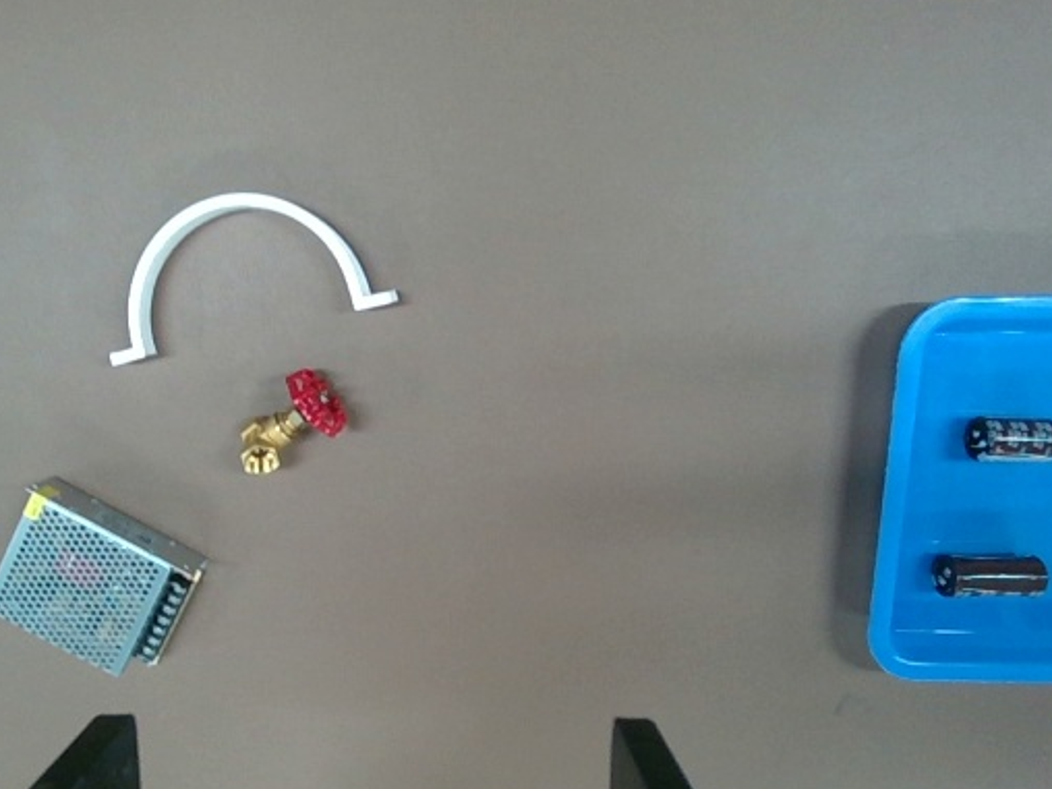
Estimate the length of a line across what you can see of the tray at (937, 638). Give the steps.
True size ~ 26.5 cm
Edge pixels: (974, 299), (974, 682)
Size in pixels = 682 - 299 = 383 px
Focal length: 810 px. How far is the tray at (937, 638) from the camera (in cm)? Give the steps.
Depth = focal length * true size / size in pixels = 810 * 26.5 / 383 = 56.0 cm
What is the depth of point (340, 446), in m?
0.57
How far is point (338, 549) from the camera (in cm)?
58.9
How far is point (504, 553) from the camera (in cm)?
58.5
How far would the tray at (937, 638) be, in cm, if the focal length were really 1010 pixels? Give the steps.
Depth = focal length * true size / size in pixels = 1010 * 26.5 / 383 = 69.9 cm
